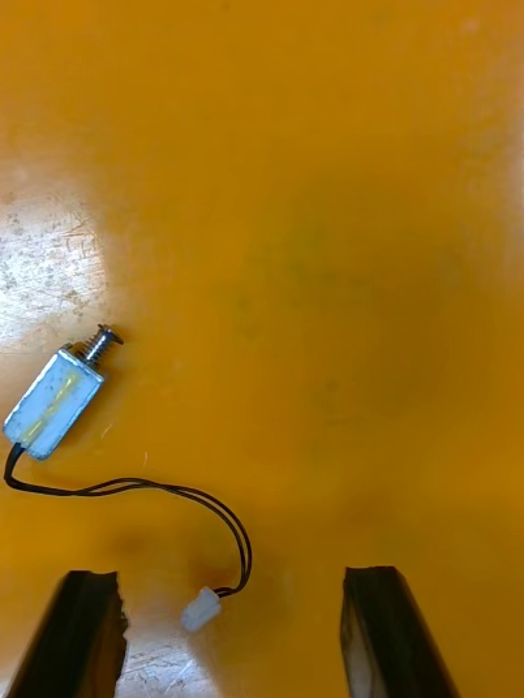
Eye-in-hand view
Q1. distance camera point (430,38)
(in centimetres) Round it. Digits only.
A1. 11

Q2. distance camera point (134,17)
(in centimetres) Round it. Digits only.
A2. 10

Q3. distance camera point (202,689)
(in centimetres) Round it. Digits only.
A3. 12

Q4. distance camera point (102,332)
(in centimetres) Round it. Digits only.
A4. 10

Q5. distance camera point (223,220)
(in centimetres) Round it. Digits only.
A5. 11

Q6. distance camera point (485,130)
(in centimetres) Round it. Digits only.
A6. 11

